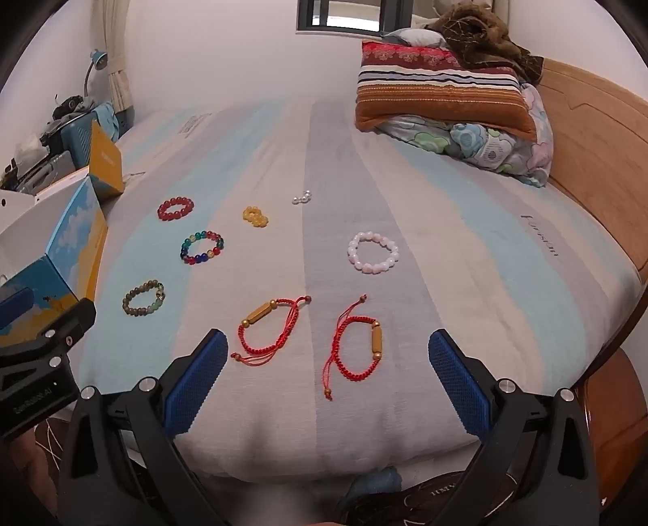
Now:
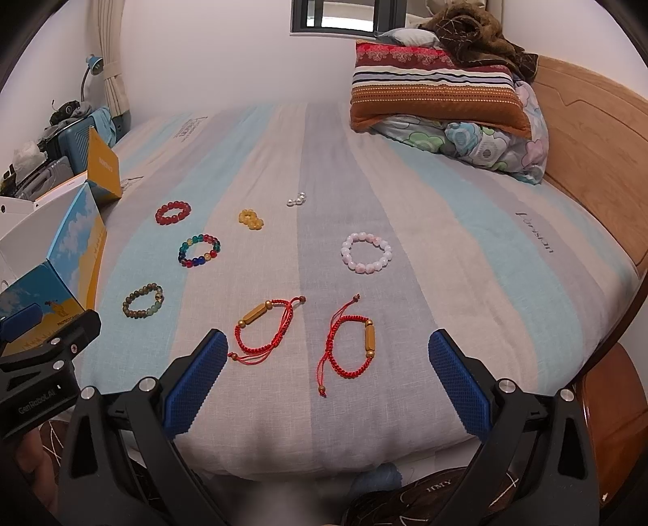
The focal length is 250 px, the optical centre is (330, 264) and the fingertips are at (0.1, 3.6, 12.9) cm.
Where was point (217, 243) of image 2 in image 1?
[220, 240]
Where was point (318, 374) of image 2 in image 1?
[324, 376]
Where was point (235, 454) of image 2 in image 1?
[237, 457]
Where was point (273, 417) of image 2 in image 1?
[278, 420]
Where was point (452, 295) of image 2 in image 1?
[459, 297]
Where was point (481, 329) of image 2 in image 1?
[488, 332]
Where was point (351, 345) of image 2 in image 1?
[357, 347]
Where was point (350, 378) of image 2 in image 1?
[356, 381]
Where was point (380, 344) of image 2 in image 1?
[387, 347]
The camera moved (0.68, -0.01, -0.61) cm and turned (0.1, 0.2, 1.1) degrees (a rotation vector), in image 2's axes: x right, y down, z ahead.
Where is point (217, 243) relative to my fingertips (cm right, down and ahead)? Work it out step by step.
Same point in image 1: (220, 240)
Lens distortion: small
Corrected for the turn = (220, 240) rotated by (-0.1, -0.2, -1.1) degrees = (219, 243)
Shift in x = 219 − 217 = 2 px, too small to triangulate
Depth ≈ 33.2 cm
Right of the camera ≈ -16.3 cm
Down from the camera ≈ -3.0 cm
From the fingertips = (right, down, depth) − fingertips = (-16.3, -3.0, 33.2) − (0.1, 3.6, 12.9) = (-16.4, -6.6, 20.3) cm
Is that point where the fingertips would close? no
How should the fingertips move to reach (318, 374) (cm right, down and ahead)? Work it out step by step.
Same point in image 1: (324, 376)
Lens distortion: small
Corrected for the turn = (324, 376) rotated by (-0.1, -0.2, -1.1) degrees = (325, 377)
Shift in x = 325 − 318 = 7 px, too small to triangulate
Depth ≈ 22.1 cm
Right of the camera ≈ -1.1 cm
Down from the camera ≈ 10.5 cm
From the fingertips = (right, down, depth) − fingertips = (-1.1, 10.5, 22.1) − (0.1, 3.6, 12.9) = (-1.2, 6.9, 9.2) cm
Is that point where the fingertips would close? no
